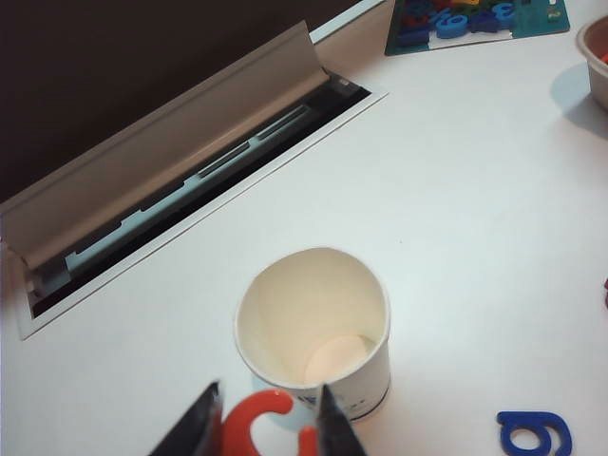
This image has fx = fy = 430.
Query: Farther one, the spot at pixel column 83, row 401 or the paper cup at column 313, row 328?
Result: the spot at pixel column 83, row 401
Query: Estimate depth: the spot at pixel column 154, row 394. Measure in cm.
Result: 29cm
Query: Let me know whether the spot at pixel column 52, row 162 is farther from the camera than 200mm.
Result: yes
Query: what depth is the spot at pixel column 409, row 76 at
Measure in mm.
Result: 439mm
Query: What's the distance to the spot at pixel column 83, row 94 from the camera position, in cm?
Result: 41cm
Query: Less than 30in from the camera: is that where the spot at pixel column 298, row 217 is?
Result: yes
